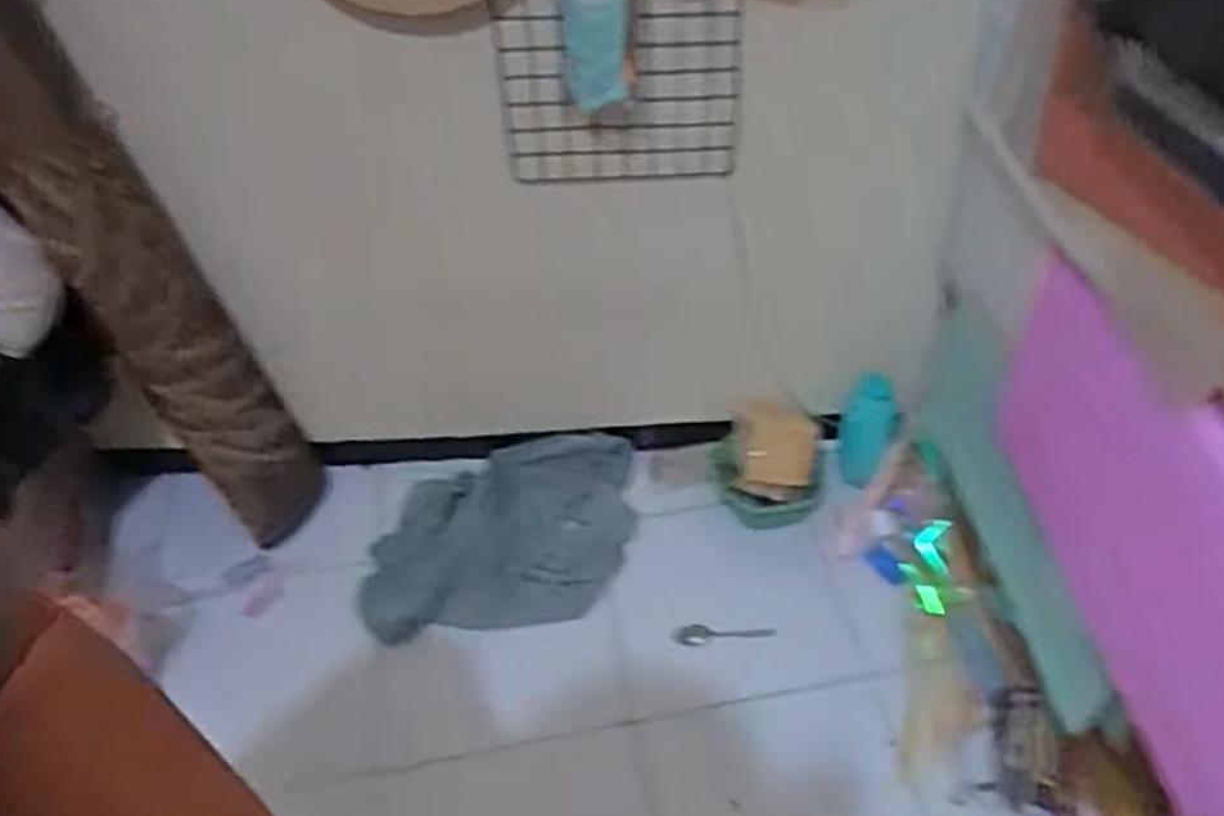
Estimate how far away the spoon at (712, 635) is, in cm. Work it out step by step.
Edges: (672, 635), (774, 635)
Real size across the line of sight ≈ 17.6 cm
Size in the image = 774 − 672 = 102 px
Focal length ≈ 960 px
Depth = focal length × real size / size in the image = 960 × 17.6 / 102 = 165.6 cm
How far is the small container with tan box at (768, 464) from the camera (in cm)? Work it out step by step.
Edges: (763, 398), (763, 529)
Real size across the line of sight ≈ 24.4 cm
Size in the image = 529 − 398 = 131 px
Depth = focal length × real size / size in the image = 960 × 24.4 / 131 = 178.8 cm
